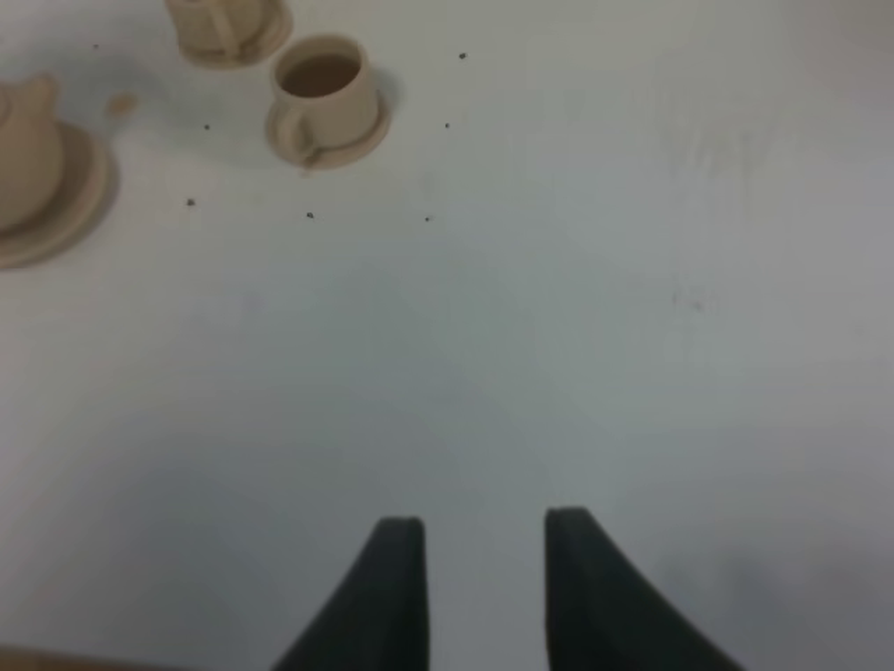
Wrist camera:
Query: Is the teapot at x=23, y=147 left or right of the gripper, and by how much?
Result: 0.216 meters to the left
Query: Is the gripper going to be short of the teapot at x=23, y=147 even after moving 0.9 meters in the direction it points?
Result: no
